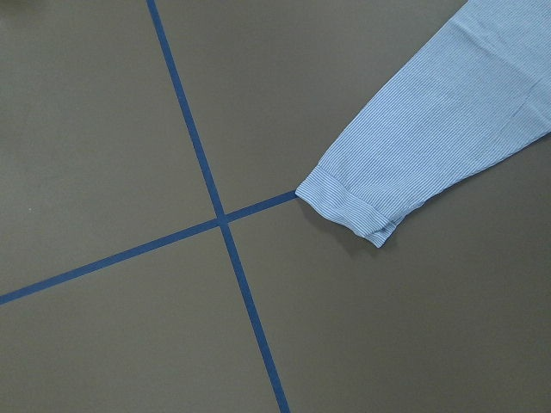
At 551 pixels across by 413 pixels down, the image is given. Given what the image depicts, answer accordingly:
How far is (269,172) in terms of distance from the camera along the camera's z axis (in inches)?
18.52

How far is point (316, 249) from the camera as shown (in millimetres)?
453

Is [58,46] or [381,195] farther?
[58,46]

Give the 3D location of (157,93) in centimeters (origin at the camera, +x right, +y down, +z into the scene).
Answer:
(-14.6, -14.3, 49.6)

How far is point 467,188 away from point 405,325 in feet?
0.56

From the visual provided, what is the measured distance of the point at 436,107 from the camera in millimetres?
468

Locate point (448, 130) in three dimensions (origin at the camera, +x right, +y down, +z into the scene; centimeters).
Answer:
(20.0, -9.2, 46.6)

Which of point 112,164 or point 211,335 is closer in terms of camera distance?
point 211,335

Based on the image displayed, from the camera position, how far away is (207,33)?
50.5 centimetres

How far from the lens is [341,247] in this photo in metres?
0.45

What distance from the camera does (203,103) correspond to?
49.0 cm

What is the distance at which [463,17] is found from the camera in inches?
19.02

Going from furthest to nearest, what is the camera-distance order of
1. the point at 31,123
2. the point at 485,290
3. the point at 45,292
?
1. the point at 31,123
2. the point at 45,292
3. the point at 485,290

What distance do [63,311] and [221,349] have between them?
189 millimetres

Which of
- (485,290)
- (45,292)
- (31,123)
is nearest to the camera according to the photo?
(485,290)

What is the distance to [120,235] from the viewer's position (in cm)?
46.9

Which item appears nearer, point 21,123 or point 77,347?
point 77,347

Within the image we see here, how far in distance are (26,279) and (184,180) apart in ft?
0.72

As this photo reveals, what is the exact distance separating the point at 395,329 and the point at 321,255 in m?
0.11

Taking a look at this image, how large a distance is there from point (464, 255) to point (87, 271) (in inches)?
16.85

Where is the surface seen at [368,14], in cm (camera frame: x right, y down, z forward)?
(11.5, -24.1, 49.5)

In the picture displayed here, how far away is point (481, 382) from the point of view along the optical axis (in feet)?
1.37

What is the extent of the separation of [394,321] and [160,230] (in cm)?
28.3
